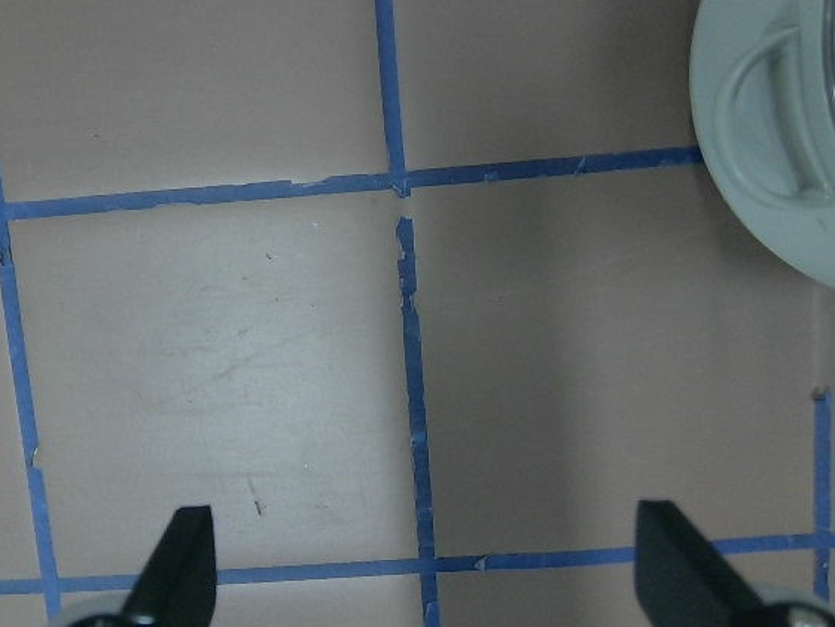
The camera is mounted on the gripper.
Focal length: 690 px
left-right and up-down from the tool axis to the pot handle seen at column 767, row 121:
15.1 centimeters to the right; 10.5 centimeters up
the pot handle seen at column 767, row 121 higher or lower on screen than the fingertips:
higher
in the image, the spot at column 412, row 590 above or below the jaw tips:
below
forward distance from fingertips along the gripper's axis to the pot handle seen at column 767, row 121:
13.5 centimeters
